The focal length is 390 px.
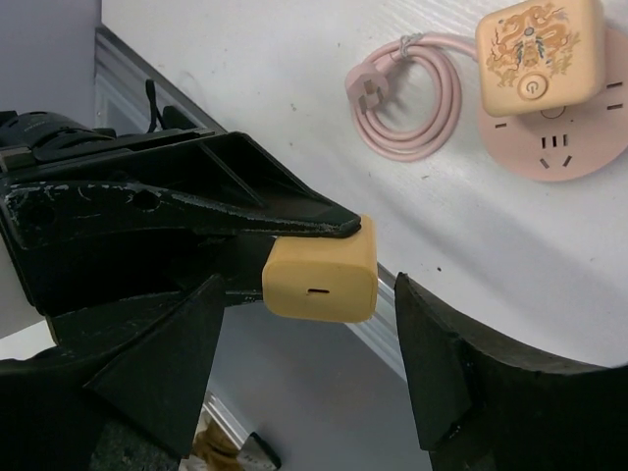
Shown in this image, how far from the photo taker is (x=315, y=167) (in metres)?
0.43

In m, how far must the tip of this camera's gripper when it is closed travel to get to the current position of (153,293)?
0.07

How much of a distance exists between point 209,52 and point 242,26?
0.222 ft

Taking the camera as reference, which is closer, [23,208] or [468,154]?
[23,208]

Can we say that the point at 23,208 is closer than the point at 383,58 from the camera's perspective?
Yes

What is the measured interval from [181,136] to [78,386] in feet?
0.48

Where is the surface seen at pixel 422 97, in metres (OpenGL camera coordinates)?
(0.087, 0.117, -0.331)

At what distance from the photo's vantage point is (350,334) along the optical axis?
47.6 cm

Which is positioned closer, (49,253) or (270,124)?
(49,253)

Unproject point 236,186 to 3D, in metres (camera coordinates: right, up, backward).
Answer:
(-0.036, 0.020, -0.165)

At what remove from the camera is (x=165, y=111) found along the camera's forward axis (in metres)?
0.54

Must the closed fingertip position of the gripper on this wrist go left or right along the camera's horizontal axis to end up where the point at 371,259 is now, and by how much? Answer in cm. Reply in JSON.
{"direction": "right", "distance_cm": 2.4}

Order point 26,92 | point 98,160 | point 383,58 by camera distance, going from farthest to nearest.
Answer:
1. point 26,92
2. point 383,58
3. point 98,160

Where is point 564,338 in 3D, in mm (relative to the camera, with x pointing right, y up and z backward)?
(208, -89, -326)

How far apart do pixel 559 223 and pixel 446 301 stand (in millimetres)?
129

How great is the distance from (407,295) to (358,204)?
0.29m

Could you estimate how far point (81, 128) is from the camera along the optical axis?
209 millimetres

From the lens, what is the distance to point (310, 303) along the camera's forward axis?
14.5 centimetres

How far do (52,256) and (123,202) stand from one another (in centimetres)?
3.9

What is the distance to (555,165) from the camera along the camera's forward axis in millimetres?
263

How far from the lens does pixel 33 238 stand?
0.425 feet

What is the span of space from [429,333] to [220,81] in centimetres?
46.0

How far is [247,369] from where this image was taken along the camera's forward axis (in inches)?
25.78

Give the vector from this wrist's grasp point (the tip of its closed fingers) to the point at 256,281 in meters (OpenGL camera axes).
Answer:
(-0.023, -0.002, -0.020)

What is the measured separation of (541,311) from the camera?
1.084 feet

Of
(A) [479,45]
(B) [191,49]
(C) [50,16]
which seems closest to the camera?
(A) [479,45]

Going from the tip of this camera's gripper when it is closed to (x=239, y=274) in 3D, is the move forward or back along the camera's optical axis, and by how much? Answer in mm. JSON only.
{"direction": "forward", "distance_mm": 24}
